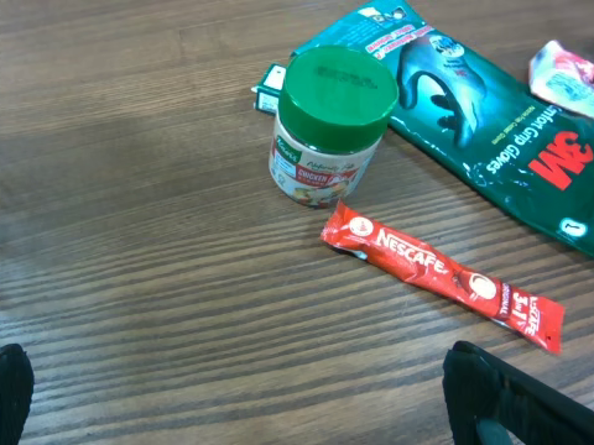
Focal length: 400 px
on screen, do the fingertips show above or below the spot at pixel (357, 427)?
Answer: above
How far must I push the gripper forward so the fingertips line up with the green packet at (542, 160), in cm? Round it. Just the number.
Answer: 21
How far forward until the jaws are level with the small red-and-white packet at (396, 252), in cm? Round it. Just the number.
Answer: 15
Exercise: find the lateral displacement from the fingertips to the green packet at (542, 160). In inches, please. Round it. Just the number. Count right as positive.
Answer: 9
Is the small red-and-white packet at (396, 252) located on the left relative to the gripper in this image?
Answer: no
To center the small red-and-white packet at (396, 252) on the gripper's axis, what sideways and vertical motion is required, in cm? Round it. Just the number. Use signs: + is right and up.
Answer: 10, -6
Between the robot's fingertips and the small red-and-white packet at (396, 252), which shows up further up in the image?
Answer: the small red-and-white packet at (396, 252)
